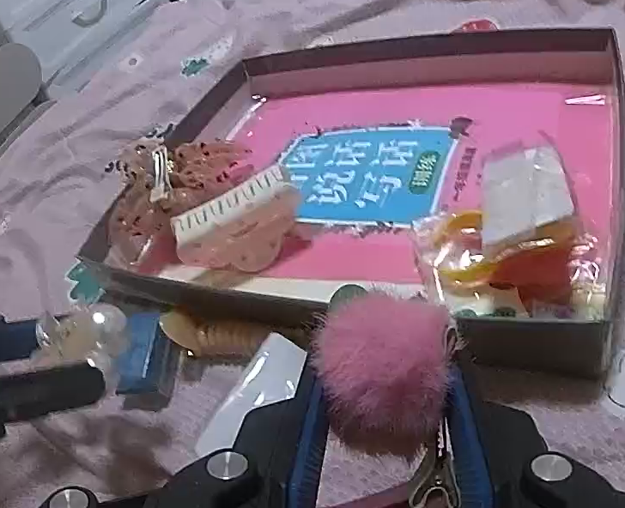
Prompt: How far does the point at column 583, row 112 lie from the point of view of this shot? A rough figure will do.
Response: 29 centimeters

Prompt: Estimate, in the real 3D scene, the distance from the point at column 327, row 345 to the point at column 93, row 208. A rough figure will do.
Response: 39 centimeters

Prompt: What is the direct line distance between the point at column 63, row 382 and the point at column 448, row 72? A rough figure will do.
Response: 32 centimeters

